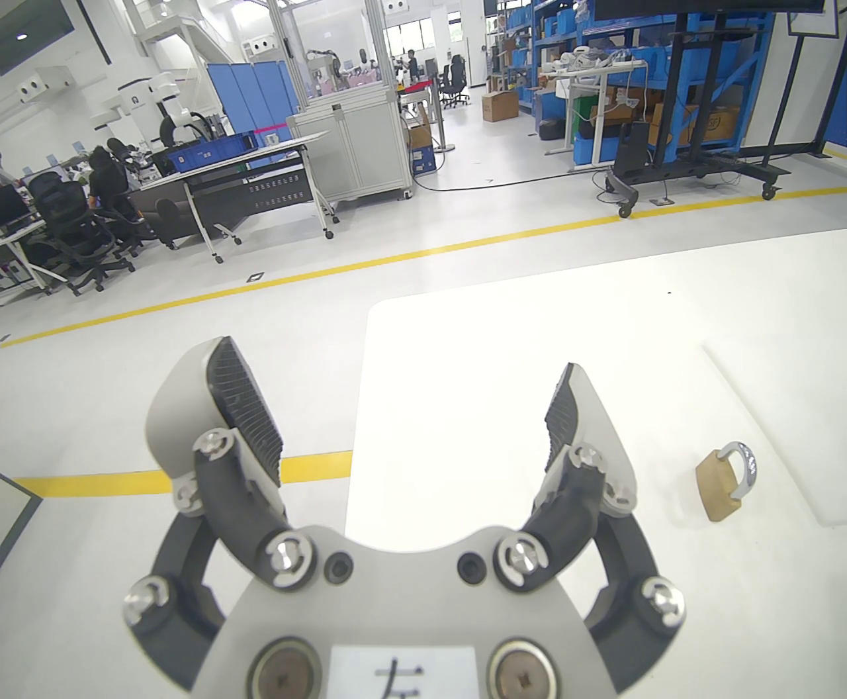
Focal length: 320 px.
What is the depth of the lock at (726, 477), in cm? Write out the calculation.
Real size ≈ 4.1 cm
Opposite edges: (714, 451), (740, 506)
Size in pixels = sqrt((740 - 714)^2 + (506 - 451)^2) = 61 px
Distance from the camera = focal length * real size / size in pixels = 320 * 4.1 / 61 = 21.5 cm
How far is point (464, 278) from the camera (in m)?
1.872
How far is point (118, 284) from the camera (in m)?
2.969
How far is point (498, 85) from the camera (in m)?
6.551
